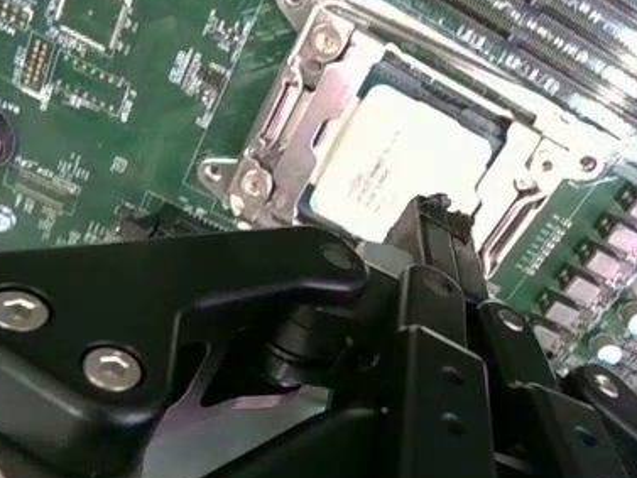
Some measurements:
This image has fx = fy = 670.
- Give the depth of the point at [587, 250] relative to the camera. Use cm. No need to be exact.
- I'd estimate 20 cm.
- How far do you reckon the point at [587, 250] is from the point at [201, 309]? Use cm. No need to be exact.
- Just about 15 cm.
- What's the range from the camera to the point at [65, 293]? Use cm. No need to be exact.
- 8 cm.
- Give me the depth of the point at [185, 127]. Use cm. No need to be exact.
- The camera is 20 cm from the point at [185, 127].
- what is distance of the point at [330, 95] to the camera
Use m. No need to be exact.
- It's roughly 0.18 m from the lens.
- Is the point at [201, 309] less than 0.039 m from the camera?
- no
